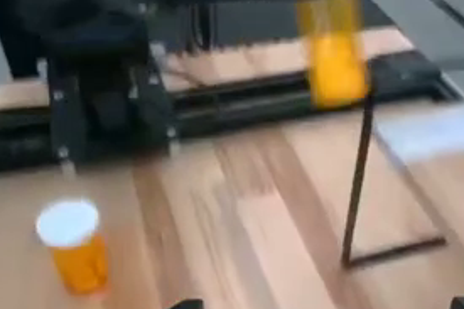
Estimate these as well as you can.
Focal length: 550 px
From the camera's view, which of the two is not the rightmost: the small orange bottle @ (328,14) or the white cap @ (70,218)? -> the white cap
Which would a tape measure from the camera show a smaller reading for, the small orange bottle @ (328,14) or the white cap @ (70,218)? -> the small orange bottle
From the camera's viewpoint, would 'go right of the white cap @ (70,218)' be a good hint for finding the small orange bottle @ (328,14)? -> yes
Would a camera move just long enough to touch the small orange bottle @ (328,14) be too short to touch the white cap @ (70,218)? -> yes
